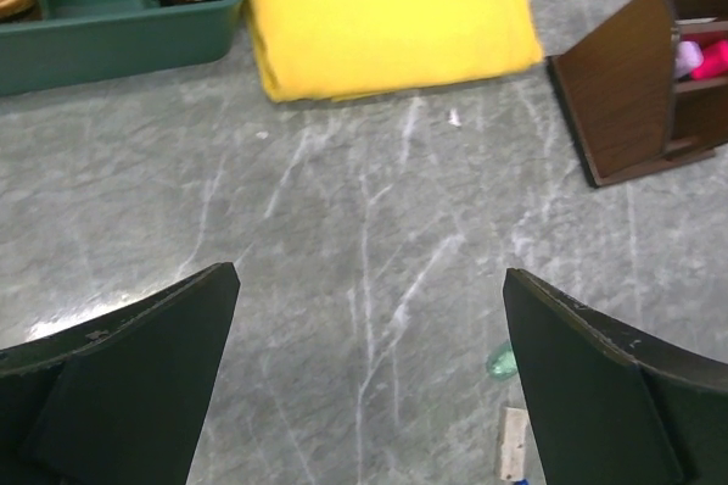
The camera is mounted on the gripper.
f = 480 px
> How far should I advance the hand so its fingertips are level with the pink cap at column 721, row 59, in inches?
12.1 inches.
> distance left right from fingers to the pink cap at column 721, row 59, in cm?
30.5 centimeters right.
